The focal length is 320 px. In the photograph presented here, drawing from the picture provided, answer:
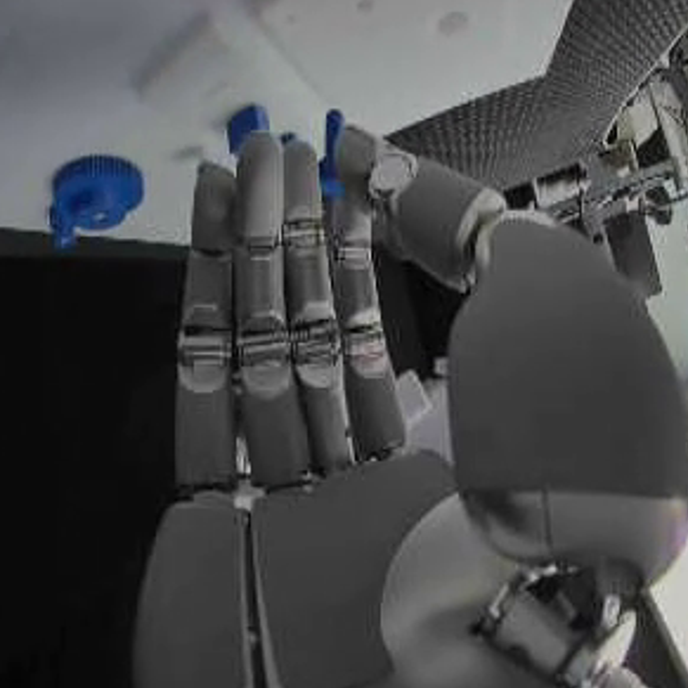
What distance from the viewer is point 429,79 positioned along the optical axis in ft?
0.550

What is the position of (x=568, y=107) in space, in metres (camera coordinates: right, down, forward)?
(0.241, -0.203, 0.243)

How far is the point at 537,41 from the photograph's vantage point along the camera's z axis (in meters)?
0.138

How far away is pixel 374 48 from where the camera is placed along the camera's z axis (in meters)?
0.133

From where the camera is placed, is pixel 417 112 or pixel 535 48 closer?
pixel 535 48

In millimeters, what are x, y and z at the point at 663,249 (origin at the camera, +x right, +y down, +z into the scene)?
(2417, -474, 1553)

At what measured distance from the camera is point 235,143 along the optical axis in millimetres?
153

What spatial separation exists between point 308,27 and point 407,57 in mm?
64

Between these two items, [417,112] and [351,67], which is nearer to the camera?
[351,67]

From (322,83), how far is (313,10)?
0.048 meters

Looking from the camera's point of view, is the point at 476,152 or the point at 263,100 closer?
the point at 263,100

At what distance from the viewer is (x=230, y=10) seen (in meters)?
0.095

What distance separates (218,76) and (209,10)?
37mm

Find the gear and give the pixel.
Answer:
(88, 190)

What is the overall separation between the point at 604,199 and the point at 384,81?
129.4cm

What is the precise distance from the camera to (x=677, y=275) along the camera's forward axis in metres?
1.537

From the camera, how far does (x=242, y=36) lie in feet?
0.359

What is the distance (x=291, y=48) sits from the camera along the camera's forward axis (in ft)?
0.405
